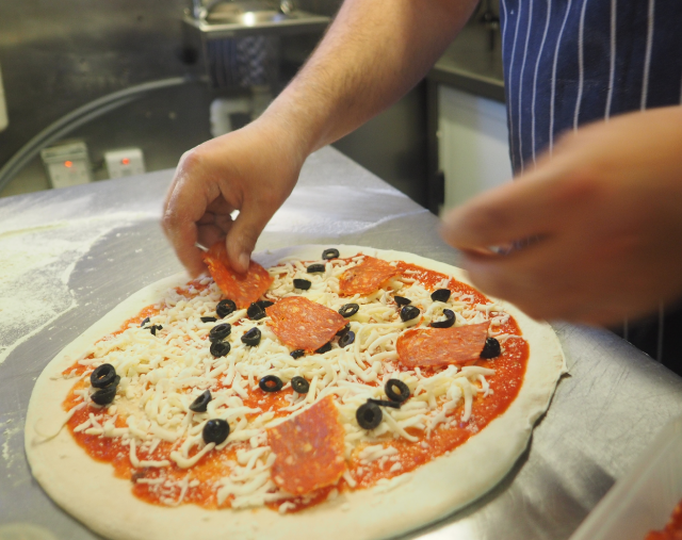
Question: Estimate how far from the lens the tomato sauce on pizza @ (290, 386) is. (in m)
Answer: approx. 0.616 m

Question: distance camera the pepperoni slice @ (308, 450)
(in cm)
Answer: approx. 54.9 cm

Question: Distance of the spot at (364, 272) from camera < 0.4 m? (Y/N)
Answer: N

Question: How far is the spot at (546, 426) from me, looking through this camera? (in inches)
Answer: approx. 22.7 in

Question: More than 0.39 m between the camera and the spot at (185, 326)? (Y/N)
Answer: Y

